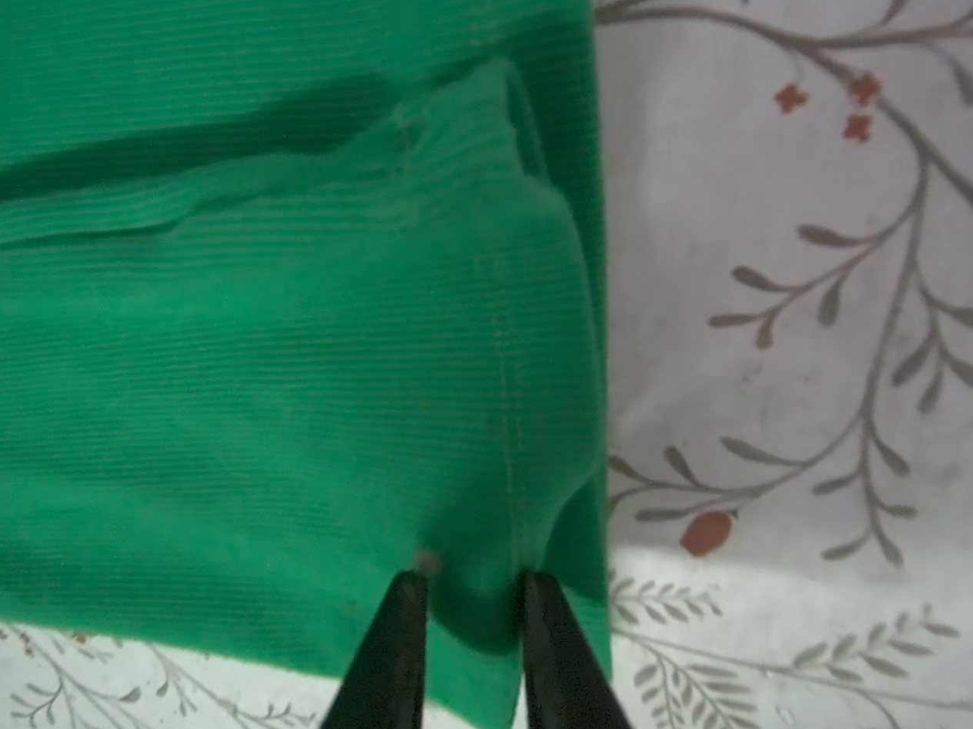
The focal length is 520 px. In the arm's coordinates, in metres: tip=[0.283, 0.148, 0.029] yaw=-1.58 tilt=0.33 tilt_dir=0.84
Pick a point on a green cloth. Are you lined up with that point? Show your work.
Green cloth: at (174, 260)
Spot straight below the gripper: (492, 533)
Error right in the picture: about -0.053 m
Error up in the picture: about 0.058 m
Picture right, in the arm's axes = (cos(yaw), sin(yaw)) = (cos(-1.58), sin(-1.58)) = (-0.009, -1.000)
Picture up, in the arm's axes = (-sin(yaw), cos(yaw)) = (1.000, -0.009)
Move = error right * picture right + error up * picture up = -0.053 * (-0.009, -1.000) + 0.058 * (1.000, -0.009) = (0.058, 0.052) m
Target = tip + move = (0.283, 0.148) + (0.058, 0.052) = (0.341, 0.200) m
Distance to move = sqrt(0.058^2 + 0.052^2) = 0.078 m
Lined up (within 0.02 m)? 0.078 >= 0.02, so no
